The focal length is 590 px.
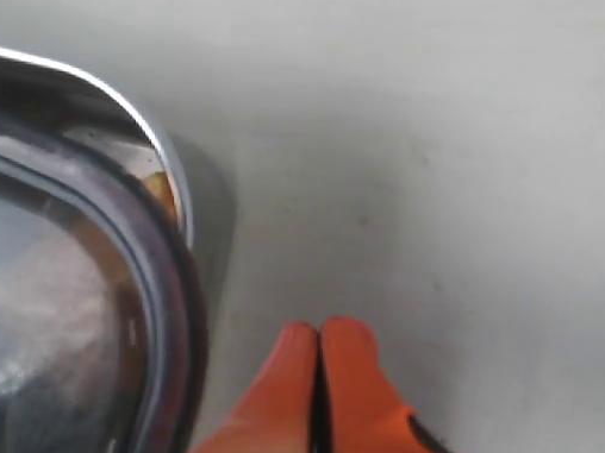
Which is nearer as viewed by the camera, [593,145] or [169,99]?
[593,145]

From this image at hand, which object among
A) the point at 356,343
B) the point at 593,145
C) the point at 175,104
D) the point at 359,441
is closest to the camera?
the point at 359,441

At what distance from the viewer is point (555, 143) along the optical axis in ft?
0.54

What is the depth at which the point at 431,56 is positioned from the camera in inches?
6.76

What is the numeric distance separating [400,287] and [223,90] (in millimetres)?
84

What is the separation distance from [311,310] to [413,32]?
0.09m

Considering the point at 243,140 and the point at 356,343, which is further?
the point at 243,140

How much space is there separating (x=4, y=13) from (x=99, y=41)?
0.122ft

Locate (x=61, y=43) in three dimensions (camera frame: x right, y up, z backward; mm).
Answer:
(-81, 62, -200)

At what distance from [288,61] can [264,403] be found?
0.12 m

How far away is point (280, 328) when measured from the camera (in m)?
0.19

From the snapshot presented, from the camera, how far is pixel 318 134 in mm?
181

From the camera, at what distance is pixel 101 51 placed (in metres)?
0.20

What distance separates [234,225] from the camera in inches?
7.48

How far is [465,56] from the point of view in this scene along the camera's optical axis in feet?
0.56

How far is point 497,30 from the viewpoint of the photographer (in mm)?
167

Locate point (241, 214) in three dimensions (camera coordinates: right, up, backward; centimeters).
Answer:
(-2.0, 0.4, -18.9)

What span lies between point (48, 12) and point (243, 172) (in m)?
0.09

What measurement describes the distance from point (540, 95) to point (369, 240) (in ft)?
0.21

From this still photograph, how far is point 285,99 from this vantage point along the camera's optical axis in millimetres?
183

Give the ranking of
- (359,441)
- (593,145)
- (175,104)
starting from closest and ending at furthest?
1. (359,441)
2. (593,145)
3. (175,104)

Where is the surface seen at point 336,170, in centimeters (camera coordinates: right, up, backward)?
(1.1, 1.7, -18.1)

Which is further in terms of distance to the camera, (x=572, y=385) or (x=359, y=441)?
(x=572, y=385)
